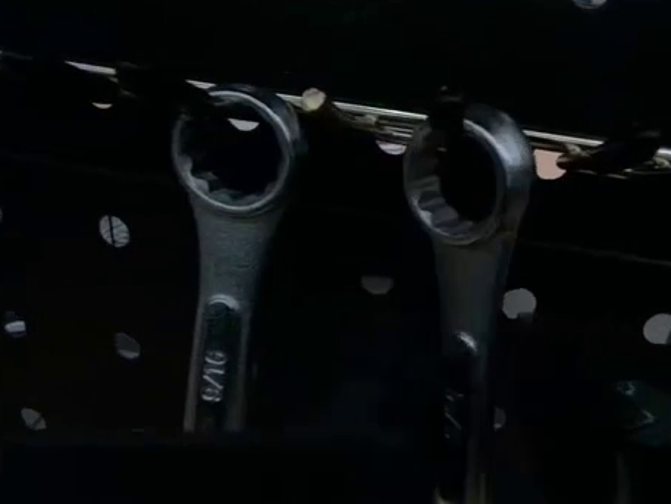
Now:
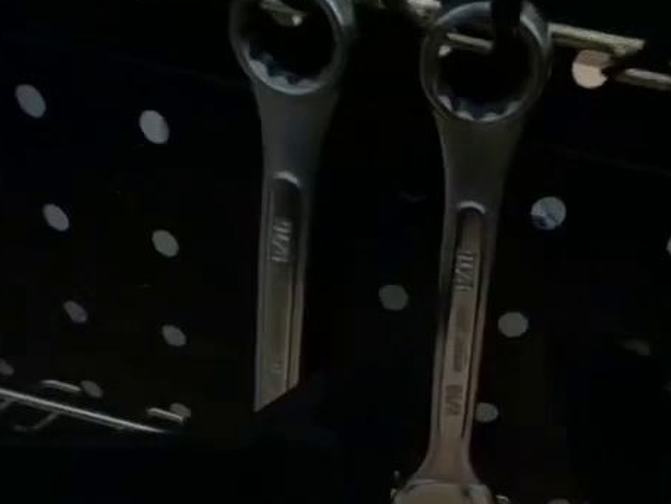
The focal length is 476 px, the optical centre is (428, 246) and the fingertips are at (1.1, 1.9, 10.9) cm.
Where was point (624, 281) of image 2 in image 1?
[604, 368]
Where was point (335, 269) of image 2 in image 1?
[287, 372]
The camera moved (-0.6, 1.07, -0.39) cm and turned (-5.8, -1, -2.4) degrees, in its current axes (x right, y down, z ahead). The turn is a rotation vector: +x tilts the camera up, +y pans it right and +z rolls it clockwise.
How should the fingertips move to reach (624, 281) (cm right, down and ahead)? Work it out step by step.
Match in image 1: (604, 368)
Lens distortion: small
Corrected for the turn = (604, 368) rotated by (5.8, 1, 2.4) degrees = (605, 326)
Shift in y = 326 − 281 = 45 px
Pixels from centre = 326 − 246 = 80 px
Depth = (focal length × move down − pixels from centre × move ahead) / shift = (476 × 1.07 − 80 × (-0.39)) / 45 = (509.32 − (-31.2)) / 45 = 540.52 / 45 = 12.0 cm
Right of the camera = (x − centre x) × depth / focal length = (624 − 428) × 12.0 / 476 = 4.9 cm
Down from the camera = (y − centre y) × depth / focal length = (281 − 246) × 12.0 / 476 = 0.9 cm
From the fingertips = (right, down, depth) − fingertips = (4.9, 0.9, 12.0) − (1.1, 1.9, 10.9) = (3.8, -1.0, 1.1) cm
Between the fingers? maybe
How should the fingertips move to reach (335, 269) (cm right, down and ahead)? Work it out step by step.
Match in image 1: (287, 372)
Lens distortion: small
Corrected for the turn = (287, 372) rotated by (5.8, 1, 2.4) degrees = (295, 315)
Shift in y = 315 − 269 = 46 px
Pixels from centre = 315 − 246 = 69 px
Depth = (focal length × move down − pixels from centre × move ahead) / shift = (476 × 1.07 − 69 × (-0.39)) / 46 = (509.32 − (-26.91)) / 46 = 536.23 / 46 = 11.7 cm
Right of the camera = (x − centre x) × depth / focal length = (335 − 428) × 11.7 / 476 = -2.3 cm
Down from the camera = (y − centre y) × depth / focal length = (269 − 246) × 11.7 / 476 = 0.6 cm
From the fingertips = (right, down, depth) − fingertips = (-2.3, 0.6, 11.7) − (1.1, 1.9, 10.9) = (-3.4, -1.3, 0.8) cm
Between the fingers? maybe
